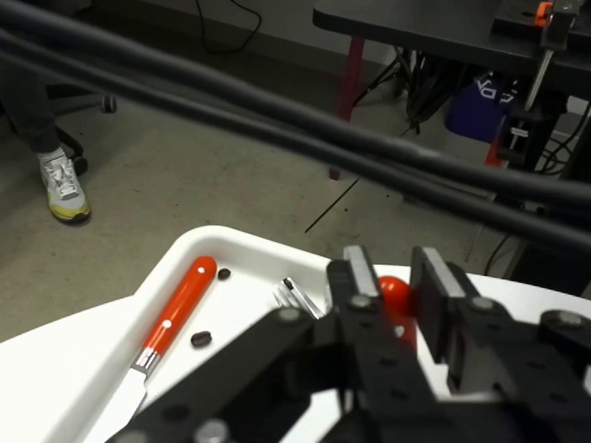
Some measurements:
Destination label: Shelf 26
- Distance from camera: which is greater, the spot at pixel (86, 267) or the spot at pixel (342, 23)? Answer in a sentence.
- Comparing the spot at pixel (86, 267) with the spot at pixel (342, 23), the object at greater depth is the spot at pixel (86, 267).
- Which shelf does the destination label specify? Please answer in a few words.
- Shelf 26
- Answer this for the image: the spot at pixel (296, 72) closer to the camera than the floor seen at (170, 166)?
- No
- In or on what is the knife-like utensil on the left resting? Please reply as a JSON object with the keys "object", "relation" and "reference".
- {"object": "knife-like utensil", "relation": "in", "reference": "tray"}
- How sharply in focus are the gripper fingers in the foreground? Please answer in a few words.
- Blurred and out of focus
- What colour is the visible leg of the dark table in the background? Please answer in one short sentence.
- The visible table leg is red.
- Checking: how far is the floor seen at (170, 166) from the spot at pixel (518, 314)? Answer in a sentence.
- The distance from the floor seen at (170, 166) to the spot at pixel (518, 314) is 1.53 metres.
